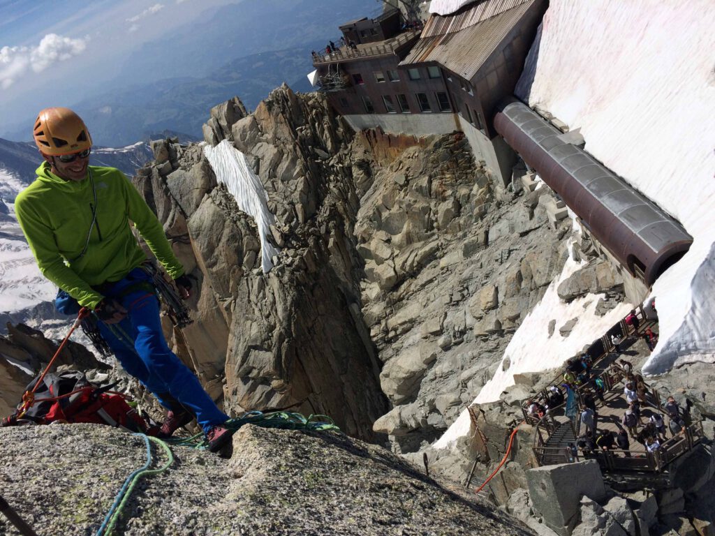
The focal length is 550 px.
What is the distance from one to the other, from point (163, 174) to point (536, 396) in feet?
119

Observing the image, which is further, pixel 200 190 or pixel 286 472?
pixel 200 190

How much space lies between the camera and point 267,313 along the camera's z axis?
39125 mm

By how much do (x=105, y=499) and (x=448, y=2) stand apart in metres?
34.9

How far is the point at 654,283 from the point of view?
1500 centimetres

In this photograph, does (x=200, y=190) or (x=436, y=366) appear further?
(x=200, y=190)

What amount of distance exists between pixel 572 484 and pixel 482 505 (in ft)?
13.6

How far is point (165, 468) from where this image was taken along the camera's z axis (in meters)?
6.41

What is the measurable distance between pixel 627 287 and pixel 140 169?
126 ft

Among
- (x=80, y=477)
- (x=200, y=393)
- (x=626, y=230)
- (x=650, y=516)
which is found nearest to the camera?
(x=80, y=477)

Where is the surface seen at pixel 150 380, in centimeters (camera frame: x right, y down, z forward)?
(-296, 160, 780)

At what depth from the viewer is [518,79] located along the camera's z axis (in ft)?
96.2

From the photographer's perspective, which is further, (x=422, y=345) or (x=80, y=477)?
(x=422, y=345)

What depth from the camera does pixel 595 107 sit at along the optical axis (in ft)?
74.2

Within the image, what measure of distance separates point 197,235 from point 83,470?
3703 cm

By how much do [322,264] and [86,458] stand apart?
33931 mm

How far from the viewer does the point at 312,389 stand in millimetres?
38500

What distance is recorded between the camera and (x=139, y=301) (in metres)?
7.83

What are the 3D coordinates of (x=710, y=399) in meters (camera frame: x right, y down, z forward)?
(8.77, 3.27, 13.56)

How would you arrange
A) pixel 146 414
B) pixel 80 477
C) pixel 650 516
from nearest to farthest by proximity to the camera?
pixel 80 477
pixel 146 414
pixel 650 516

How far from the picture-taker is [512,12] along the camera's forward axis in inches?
1149

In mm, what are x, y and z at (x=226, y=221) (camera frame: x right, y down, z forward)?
(-9869, -3500, 41125)

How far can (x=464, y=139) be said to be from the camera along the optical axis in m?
34.6
